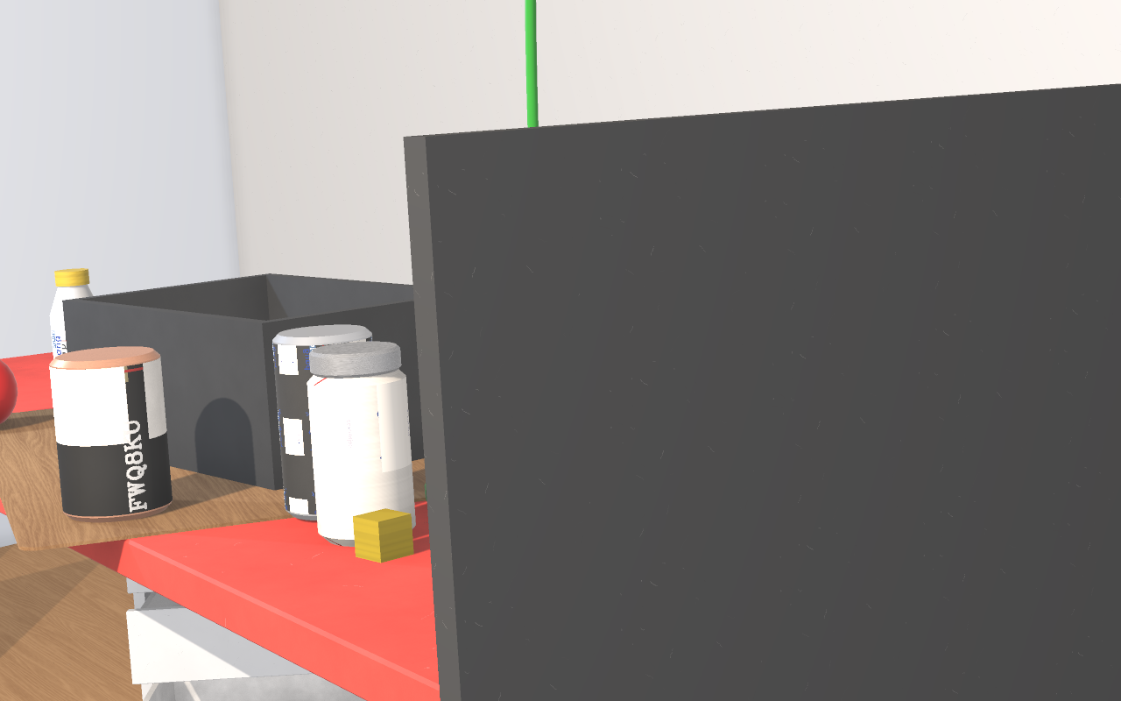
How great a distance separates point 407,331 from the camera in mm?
1458

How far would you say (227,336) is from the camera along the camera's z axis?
1411 millimetres

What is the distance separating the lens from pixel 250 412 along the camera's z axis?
1401 mm

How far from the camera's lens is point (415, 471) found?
1.43 metres

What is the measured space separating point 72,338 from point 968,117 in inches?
32.96

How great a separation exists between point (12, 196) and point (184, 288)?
339.7 cm

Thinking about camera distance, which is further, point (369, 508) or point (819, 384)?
point (369, 508)

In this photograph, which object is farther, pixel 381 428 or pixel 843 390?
pixel 381 428

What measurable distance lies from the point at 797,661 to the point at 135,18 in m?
4.40

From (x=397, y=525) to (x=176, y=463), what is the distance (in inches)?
14.41

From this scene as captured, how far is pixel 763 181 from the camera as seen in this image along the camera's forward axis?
3.164ft

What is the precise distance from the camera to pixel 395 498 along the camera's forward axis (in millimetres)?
1219

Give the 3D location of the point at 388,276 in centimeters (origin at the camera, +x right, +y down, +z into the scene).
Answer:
(-43.7, -18.8, 497.0)

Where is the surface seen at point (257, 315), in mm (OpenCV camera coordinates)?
(-265, -31, 1711)

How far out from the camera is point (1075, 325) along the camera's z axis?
1.10 m

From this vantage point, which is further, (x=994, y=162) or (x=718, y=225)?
(x=994, y=162)

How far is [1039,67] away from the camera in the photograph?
3.62 metres
